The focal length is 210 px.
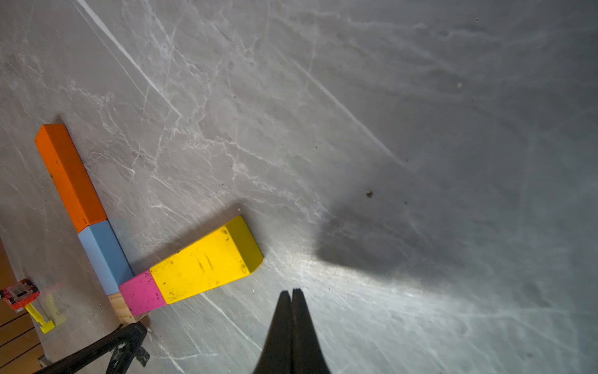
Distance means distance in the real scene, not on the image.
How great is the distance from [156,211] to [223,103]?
0.102m

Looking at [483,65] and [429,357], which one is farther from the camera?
[429,357]

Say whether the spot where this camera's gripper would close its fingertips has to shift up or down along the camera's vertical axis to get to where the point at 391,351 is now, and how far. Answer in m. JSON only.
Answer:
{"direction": "down", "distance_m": 0.029}

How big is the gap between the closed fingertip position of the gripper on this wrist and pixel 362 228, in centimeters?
4.4

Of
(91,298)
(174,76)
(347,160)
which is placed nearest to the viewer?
(347,160)

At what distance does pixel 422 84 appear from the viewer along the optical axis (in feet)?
0.255

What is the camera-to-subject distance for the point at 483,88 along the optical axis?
0.071 meters

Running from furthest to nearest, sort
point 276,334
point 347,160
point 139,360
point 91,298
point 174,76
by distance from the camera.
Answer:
point 91,298, point 139,360, point 174,76, point 347,160, point 276,334

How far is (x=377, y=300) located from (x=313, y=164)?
70mm

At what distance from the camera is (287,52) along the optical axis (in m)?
0.095

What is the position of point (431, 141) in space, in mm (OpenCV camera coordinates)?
(53, -15, 80)

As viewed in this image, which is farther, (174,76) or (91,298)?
(91,298)

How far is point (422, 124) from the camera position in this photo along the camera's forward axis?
8.0 centimetres

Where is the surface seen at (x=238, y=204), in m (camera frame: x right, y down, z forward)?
(-0.032, 0.012, 0.126)

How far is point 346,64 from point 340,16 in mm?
17

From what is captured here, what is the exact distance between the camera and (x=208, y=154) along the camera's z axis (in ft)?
0.418

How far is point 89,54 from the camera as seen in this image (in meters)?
0.154

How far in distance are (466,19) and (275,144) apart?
0.083m

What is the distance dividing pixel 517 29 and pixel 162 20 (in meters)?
0.161

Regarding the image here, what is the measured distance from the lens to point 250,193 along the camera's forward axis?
120 millimetres

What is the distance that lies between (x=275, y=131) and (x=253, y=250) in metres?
0.065

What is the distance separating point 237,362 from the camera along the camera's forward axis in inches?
6.30

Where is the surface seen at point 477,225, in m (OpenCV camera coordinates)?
(0.071, 0.015, 0.080)

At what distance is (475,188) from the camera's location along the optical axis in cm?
7.8

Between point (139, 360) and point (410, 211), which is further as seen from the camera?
point (139, 360)

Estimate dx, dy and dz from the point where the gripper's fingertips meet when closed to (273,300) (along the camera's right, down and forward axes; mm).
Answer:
(-12, 18, 36)

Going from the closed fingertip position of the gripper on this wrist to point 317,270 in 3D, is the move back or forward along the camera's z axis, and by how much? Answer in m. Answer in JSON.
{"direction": "forward", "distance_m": 0.018}
